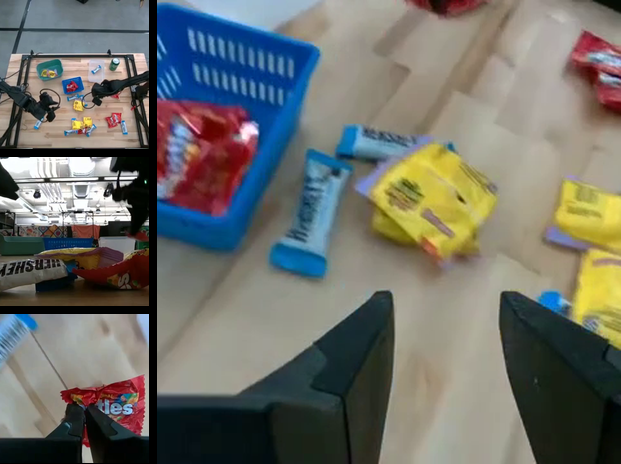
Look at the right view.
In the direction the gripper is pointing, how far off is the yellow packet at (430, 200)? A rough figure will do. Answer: 16 centimeters
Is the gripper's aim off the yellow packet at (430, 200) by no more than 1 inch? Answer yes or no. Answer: Yes
